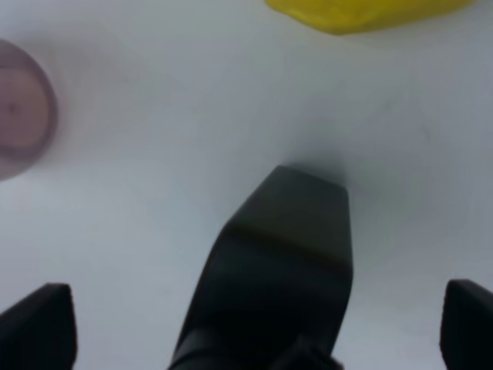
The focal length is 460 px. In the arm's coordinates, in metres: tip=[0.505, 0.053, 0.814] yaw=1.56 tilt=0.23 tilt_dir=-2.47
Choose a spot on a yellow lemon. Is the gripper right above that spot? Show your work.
Yellow lemon: pixel (362, 11)
Going straight down, the gripper lands at: (263, 308)
Gap right in the picture ≈ 0.025 m
Gap up in the picture ≈ 0.077 m
Picture right, in the arm's axes = (cos(yaw), sin(yaw)) = (cos(1.56), sin(1.56)) = (0.011, 1.000)
Picture up, in the arm's axes = (-sin(yaw), cos(yaw)) = (-1.000, 0.011)
Move = gap right × picture right + gap up × picture up = 0.025 × (0.011, 1.000) + 0.077 × (-1.000, 0.011) = (-0.077, 0.026) m
New position = tip + move = (0.505, 0.053) + (-0.077, 0.026) = (0.428, 0.079) m
Distance to move = √((-0.077)² + 0.026²) = 0.081 m
Lined up (within 0.02 m)? 0.081 ≥ 0.02, so no
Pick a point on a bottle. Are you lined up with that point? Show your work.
Bottle: pixel (277, 262)
Going straight down, the gripper lands at: (263, 308)
Gap right in the picture ≈ 0.004 m
Gap up in the picture ≈ 0.015 m
Picture right, in the arm's axes = (cos(yaw), sin(yaw)) = (cos(1.56), sin(1.56)) = (0.011, 1.000)
Picture up, in the arm's axes = (-sin(yaw), cos(yaw)) = (-1.000, 0.011)
Move = gap right × picture right + gap up × picture up = 0.004 × (0.011, 1.000) + 0.015 × (-1.000, 0.011) = (-0.015, 0.004) m
New position = tip + move = (0.505, 0.053) + (-0.015, 0.004) = (0.490, 0.057) m
Distance to move = √((-0.015)² + 0.004²) = 0.016 m
Lined up (within 0.02 m)? 0.016 < 0.02, so yes
